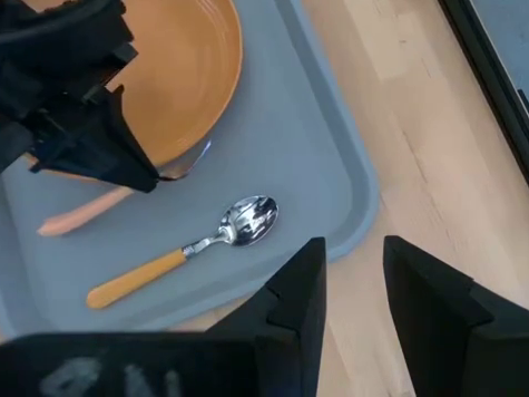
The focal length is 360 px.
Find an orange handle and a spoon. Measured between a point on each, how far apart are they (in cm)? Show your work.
Orange handle: at (105, 294), depth ~ 32.6 cm
Spoon: at (251, 214), depth ~ 33.6 cm
Gap across the image ~ 15.0 cm
Depth gap = 33.6 - 32.6 = 1.0 cm
Total distance = sqrt(gap across the image**2 + depth gap**2) = sqrt(15.0**2 + 1.0**2) = 15.0 cm
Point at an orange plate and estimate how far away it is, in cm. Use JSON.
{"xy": [179, 78], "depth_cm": 36.3}
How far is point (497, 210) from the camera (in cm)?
36.1
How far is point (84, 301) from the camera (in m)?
0.330
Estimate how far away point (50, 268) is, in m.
0.333
